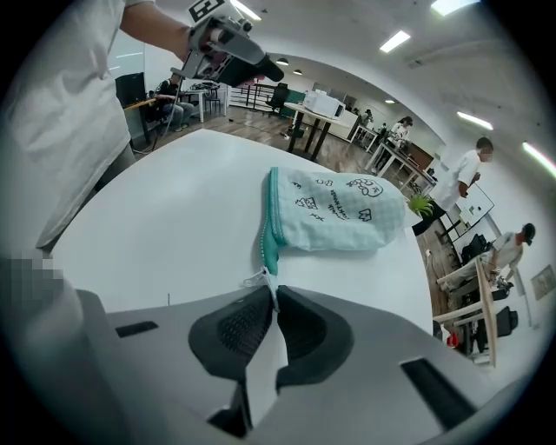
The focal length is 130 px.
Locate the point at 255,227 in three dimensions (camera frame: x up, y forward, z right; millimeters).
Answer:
(-7, 149, -23)

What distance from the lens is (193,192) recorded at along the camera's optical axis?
0.158 metres

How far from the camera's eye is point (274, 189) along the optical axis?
0.173m

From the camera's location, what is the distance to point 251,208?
16.5 centimetres

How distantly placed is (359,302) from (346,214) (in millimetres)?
106

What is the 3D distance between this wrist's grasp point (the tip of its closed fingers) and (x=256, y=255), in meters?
0.031

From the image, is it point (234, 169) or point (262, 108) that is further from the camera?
point (262, 108)

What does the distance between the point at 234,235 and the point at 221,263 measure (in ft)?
0.107

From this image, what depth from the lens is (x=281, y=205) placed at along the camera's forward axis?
0.158m

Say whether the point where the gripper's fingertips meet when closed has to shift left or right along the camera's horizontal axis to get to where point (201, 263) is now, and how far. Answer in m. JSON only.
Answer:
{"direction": "left", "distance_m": 0.062}

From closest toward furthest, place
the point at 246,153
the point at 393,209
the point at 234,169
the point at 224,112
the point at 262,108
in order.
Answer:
1. the point at 393,209
2. the point at 234,169
3. the point at 246,153
4. the point at 224,112
5. the point at 262,108

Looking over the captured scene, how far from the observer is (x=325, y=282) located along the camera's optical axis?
0.125 metres

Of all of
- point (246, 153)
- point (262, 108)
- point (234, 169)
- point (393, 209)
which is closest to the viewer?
point (393, 209)

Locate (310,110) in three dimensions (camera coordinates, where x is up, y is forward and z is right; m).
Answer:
(1.406, 1.368, 0.446)

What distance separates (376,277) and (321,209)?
11.7 cm

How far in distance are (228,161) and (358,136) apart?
21.124 feet

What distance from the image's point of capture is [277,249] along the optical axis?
13.4 cm

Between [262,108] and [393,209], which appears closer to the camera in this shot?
[393,209]

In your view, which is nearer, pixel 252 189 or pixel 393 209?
pixel 393 209

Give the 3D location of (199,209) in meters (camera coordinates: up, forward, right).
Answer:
(0.013, 0.144, -0.091)

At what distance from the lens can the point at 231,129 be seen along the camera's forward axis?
7.832 feet

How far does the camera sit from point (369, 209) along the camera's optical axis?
142 millimetres

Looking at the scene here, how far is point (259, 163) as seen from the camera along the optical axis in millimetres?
232

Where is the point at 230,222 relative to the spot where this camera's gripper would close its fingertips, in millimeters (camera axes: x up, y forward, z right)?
(51, 38, -44)

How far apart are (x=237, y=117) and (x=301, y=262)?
417.4 cm

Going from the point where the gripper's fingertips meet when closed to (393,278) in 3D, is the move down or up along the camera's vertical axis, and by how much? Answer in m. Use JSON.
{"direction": "down", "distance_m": 0.031}

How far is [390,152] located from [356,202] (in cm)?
275.8
